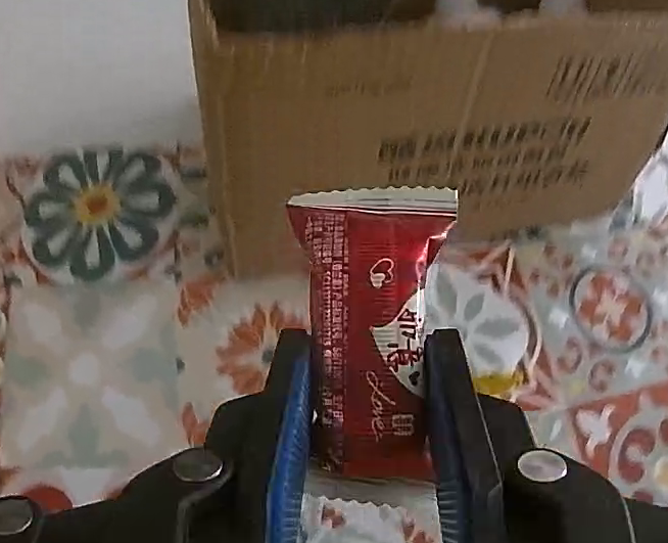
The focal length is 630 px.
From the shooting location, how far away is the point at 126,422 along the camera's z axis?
0.281m

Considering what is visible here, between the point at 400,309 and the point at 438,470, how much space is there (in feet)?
0.102

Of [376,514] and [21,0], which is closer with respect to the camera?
[376,514]

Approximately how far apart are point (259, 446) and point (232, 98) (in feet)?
0.483

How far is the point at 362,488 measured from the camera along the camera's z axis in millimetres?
117

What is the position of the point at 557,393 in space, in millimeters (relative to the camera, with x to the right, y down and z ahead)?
(111, 63, 299)

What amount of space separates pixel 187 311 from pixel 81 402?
7.2cm

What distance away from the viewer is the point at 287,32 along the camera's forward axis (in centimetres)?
31.3

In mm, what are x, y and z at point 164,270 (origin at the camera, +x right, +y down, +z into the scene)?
(-89, 1, 323)

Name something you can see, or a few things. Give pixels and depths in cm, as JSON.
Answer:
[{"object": "red packet", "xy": [375, 313], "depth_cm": 11.5}, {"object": "patterned tablecloth", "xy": [90, 375], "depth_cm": 29.1}]

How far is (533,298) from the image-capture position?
1.074 ft

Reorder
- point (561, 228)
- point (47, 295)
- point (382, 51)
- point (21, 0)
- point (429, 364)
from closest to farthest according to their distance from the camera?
point (429, 364) < point (382, 51) < point (47, 295) < point (561, 228) < point (21, 0)

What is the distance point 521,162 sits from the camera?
0.283 m

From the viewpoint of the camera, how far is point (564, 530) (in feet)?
0.229

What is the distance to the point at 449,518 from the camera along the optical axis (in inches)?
3.44

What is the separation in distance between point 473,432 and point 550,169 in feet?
0.757

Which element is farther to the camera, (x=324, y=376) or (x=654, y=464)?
(x=654, y=464)

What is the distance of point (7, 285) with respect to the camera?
312mm
